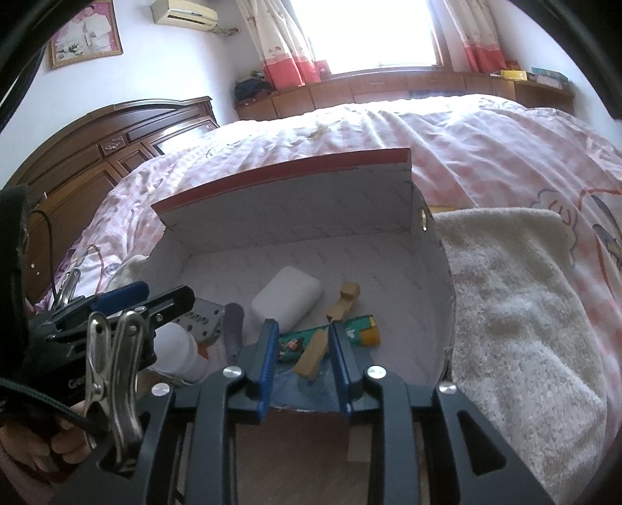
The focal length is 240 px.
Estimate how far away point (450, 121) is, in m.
0.32
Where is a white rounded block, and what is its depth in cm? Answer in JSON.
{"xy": [287, 301], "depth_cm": 17.6}
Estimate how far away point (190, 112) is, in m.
1.38
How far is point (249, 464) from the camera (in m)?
0.12
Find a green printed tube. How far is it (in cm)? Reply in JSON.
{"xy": [356, 331], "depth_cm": 15.3}
